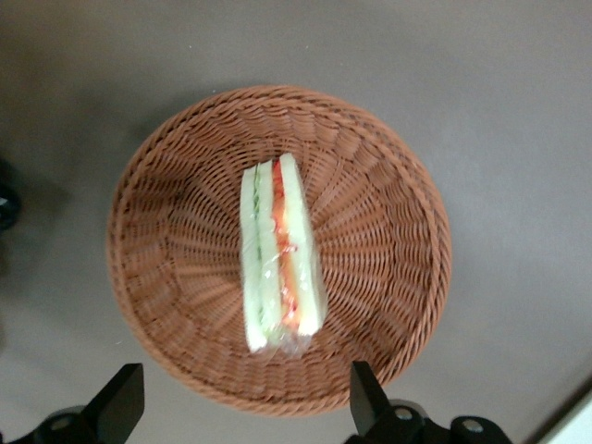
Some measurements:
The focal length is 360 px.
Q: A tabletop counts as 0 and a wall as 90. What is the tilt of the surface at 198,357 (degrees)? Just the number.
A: 57
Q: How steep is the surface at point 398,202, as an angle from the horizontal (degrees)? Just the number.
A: 64
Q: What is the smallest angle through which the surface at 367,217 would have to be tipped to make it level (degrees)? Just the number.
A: 7
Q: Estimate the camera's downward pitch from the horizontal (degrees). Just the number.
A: 76
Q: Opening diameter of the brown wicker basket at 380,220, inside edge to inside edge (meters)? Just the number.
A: 0.274
